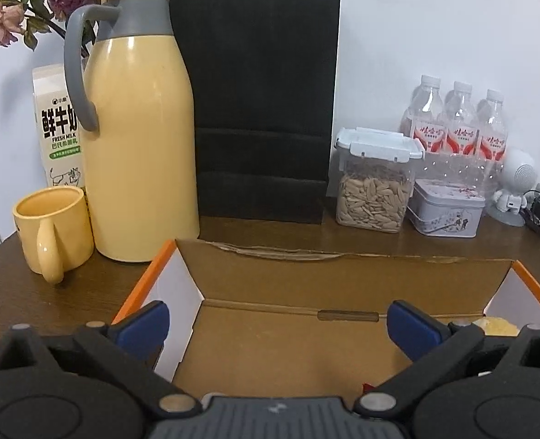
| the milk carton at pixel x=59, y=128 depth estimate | 15.9 inches |
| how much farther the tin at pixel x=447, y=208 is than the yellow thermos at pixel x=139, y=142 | 4.7 inches |
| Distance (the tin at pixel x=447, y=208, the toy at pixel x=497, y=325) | 10.5 inches |
